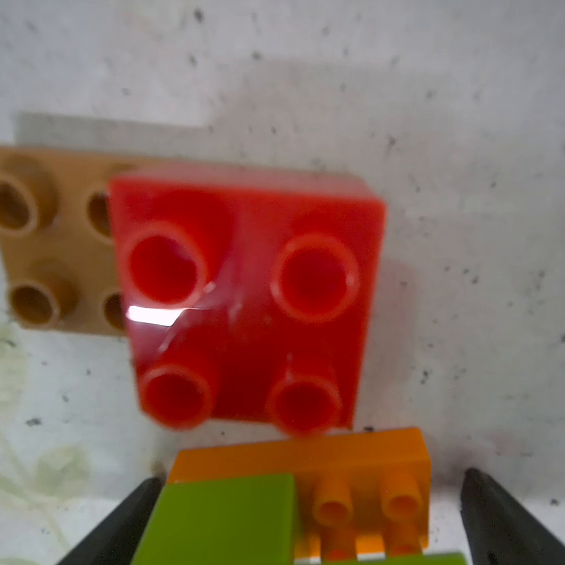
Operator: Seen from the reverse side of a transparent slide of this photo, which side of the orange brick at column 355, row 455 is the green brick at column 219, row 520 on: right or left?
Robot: right
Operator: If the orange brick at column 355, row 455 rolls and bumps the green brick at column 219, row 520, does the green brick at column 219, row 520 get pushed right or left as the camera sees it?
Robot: left
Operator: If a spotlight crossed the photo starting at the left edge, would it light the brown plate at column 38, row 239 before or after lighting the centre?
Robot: before
